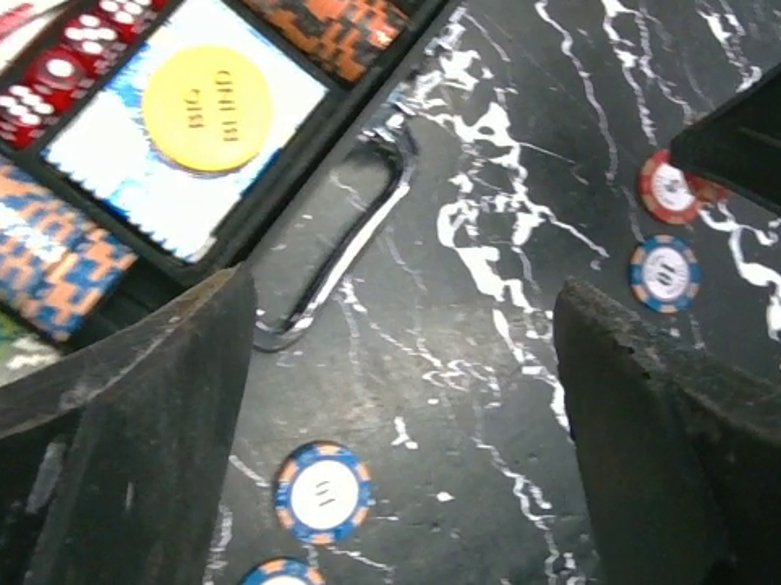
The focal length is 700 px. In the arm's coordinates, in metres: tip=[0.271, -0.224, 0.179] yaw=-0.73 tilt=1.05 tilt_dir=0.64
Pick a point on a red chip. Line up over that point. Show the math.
Red chip: at (663, 188)
Where the gripper would land: (277, 292)
Error right in the picture: about 0.197 m
Error up in the picture: about 0.054 m
Picture right, in the arm's axes = (cos(yaw), sin(yaw)) = (cos(-0.73), sin(-0.73)) = (0.745, -0.667)
Picture up, in the arm's axes = (-sin(yaw), cos(yaw)) = (0.667, 0.745)
Move = error right * picture right + error up * picture up = 0.197 * (0.745, -0.667) + 0.054 * (0.667, 0.745) = (0.183, -0.091) m
Goal = tip + move = (0.271, -0.224) + (0.183, -0.091) = (0.454, -0.315) m
Distance to move = sqrt(0.183^2 + (-0.091)^2) = 0.204 m
Already lined up (within 0.02 m)? 0.204 >= 0.02, so no
